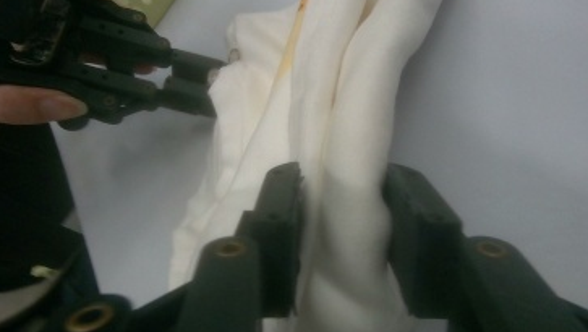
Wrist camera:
### i need the depth for the surface at column 259, row 51
The camera is separated from the surface at column 259, row 51 by 21.1 cm.

### distance camera the surface at column 277, row 292
Along the camera's viewing axis, the surface at column 277, row 292 is 7.5 cm out.

### Could you estimate how far the surface at column 109, row 162 is from the camera?
In camera coordinates, the surface at column 109, row 162 has a depth of 31.1 cm.

